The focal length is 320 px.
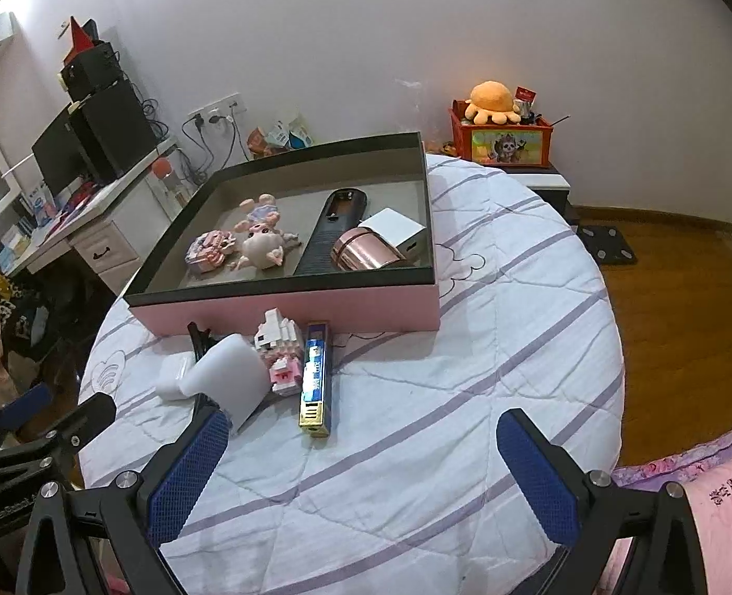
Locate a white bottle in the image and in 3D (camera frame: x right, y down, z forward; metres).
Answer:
(234, 375), at (-0.084, 0.048, 0.188)

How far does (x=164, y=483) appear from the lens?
2.39 inches

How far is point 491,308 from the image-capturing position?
0.225 meters

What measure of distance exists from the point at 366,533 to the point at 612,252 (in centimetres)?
152.3

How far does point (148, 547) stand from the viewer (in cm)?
3.8

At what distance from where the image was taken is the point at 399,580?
118 mm

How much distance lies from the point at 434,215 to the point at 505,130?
2.648 feet

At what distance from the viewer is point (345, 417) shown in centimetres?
19.3

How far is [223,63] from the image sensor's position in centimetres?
89.7

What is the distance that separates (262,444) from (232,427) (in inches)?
0.97

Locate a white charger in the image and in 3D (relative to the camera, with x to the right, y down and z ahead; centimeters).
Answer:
[395, 227], at (2.5, -6.0, 27.0)

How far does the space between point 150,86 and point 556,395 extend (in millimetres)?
1599

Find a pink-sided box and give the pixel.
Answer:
[288, 309]

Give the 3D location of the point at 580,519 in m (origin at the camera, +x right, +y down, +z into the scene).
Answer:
(0.052, 0.051, 0.050)

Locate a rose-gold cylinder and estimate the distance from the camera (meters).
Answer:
(369, 254), 0.222 meters

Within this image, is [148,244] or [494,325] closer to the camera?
[494,325]

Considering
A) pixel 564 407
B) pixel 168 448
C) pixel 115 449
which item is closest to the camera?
pixel 168 448

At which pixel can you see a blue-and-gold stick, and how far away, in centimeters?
(316, 376), 19.8 centimeters

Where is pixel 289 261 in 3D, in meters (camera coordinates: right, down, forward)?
(-0.073, -0.035, 0.303)

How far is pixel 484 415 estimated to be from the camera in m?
0.174

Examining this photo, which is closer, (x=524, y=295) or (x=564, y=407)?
(x=564, y=407)

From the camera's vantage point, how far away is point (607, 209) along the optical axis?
1.231 m

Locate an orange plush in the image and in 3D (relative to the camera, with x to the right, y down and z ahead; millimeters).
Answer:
[491,101], at (400, -632, 834)
